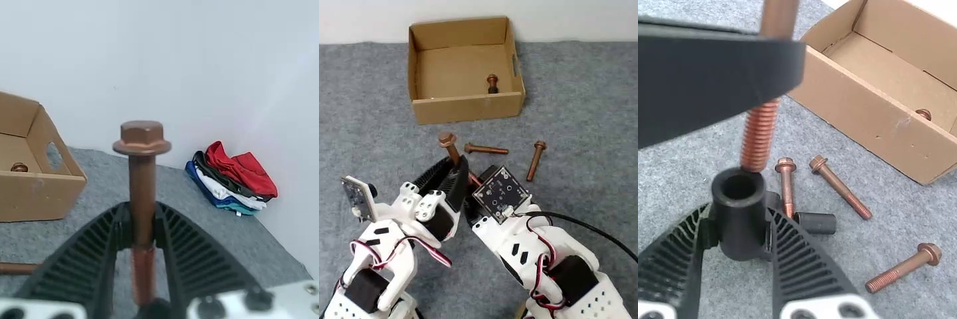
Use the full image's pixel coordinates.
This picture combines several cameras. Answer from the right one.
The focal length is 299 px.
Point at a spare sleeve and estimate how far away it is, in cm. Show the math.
Pixel: (817, 222)
Edges: (814, 213), (814, 234)
Apparent size = 234 - 213 = 21 px
Real size ≈ 1.8 cm
Depth = focal length * real size / apparent size = 299 * 1.8 / 21 = 25.6 cm
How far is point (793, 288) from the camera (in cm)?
8.3
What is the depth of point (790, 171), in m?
0.287
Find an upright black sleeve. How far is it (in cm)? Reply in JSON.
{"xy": [738, 210], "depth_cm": 9.6}
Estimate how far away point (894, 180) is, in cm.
31.5
